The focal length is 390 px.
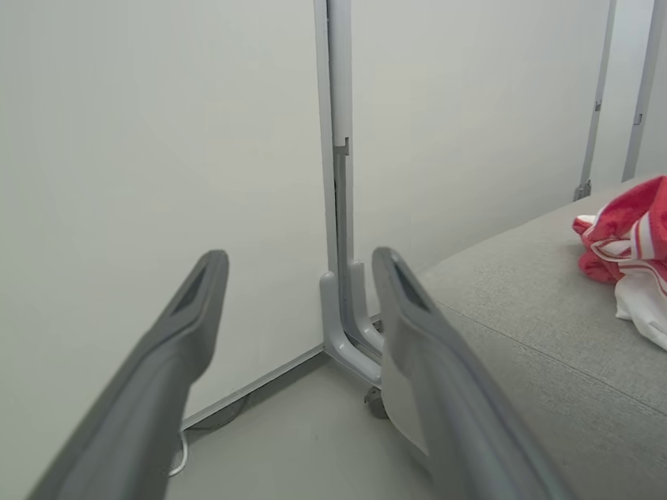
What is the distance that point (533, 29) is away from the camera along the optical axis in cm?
99.7

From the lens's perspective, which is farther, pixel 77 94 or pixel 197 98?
pixel 197 98

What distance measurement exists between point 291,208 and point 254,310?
196 millimetres

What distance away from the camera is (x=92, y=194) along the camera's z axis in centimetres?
48.2

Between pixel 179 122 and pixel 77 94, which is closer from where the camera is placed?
pixel 77 94

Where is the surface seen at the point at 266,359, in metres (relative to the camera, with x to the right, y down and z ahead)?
(-0.129, 0.213, 0.758)

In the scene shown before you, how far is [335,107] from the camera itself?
697 millimetres

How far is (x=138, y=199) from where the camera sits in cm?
52.0

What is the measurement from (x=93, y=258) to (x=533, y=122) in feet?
3.851

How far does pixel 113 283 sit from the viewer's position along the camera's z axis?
0.530m

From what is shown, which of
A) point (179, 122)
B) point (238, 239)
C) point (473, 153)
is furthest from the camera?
point (473, 153)

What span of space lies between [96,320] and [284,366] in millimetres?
383

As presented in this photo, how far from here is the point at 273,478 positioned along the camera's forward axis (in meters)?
0.655

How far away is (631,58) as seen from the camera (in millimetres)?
1229

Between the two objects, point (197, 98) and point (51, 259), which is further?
point (197, 98)

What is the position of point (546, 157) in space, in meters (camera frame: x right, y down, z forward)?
(0.681, -0.297, 1.253)

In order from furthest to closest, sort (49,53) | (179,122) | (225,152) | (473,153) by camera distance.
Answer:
(473,153), (225,152), (179,122), (49,53)

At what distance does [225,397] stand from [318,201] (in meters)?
0.404

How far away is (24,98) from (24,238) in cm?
16.7

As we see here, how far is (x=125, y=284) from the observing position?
1.778ft

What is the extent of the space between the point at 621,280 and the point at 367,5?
0.578 meters

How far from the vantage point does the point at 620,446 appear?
0.341 meters

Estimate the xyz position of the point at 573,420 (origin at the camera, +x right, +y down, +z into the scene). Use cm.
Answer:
(22.2, 15.8, 37.1)
